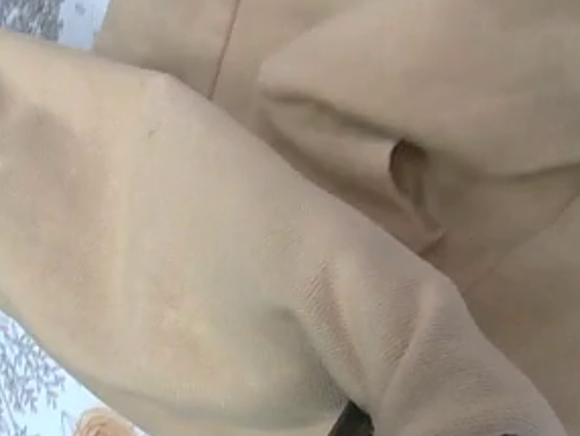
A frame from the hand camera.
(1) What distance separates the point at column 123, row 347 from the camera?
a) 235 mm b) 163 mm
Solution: b)
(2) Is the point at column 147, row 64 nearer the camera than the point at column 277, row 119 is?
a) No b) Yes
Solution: a)
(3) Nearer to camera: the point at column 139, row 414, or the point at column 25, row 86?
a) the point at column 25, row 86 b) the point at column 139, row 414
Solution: b)
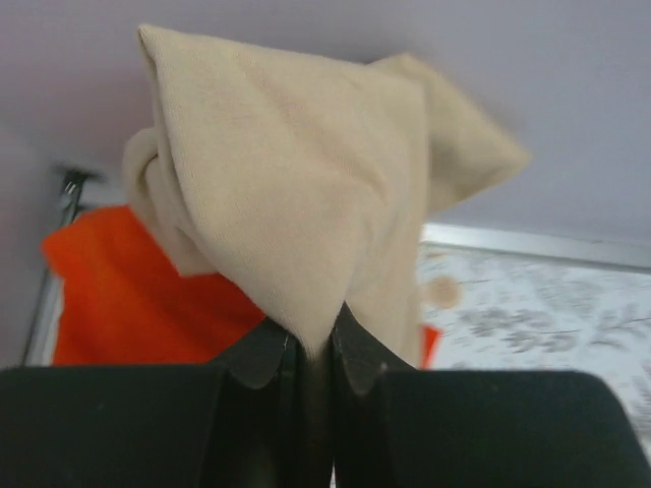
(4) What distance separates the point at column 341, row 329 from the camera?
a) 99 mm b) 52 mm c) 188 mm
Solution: a)
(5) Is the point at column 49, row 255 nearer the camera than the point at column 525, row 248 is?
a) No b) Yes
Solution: b)
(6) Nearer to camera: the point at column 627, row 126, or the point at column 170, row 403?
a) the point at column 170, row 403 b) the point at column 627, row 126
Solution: a)
